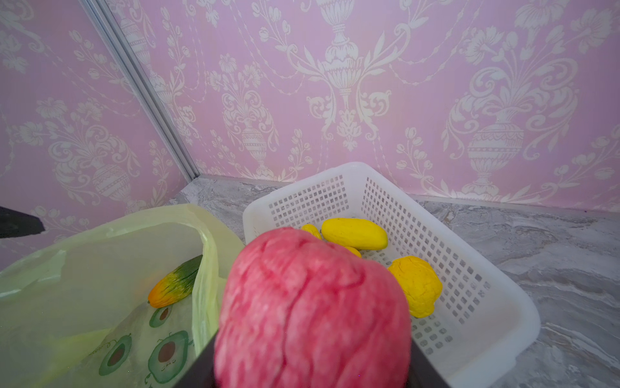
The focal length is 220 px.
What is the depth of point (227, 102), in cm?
57.9
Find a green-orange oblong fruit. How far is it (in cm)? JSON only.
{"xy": [175, 286], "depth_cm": 39.7}
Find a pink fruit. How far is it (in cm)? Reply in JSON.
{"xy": [315, 325], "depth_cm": 5.5}
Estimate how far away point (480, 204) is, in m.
0.453
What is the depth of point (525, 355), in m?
0.264
